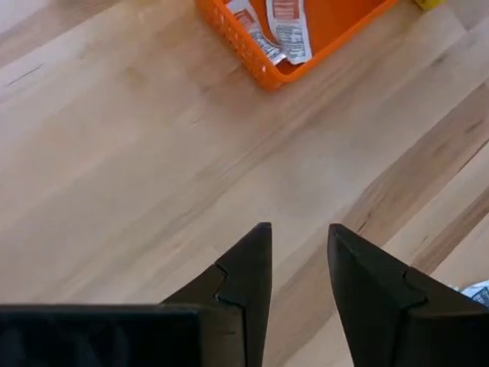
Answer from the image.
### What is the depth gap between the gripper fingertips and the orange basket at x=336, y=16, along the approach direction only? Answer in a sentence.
For the fingertips to be even with the orange basket at x=336, y=16, the arm must advance 21 centimetres.

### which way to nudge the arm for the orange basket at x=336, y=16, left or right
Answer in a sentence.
For alignment with the orange basket at x=336, y=16, the direction of travel is right.

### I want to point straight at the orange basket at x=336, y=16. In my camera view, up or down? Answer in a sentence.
Seen from the hand camera, aiming at the orange basket at x=336, y=16 calls for a shift up.

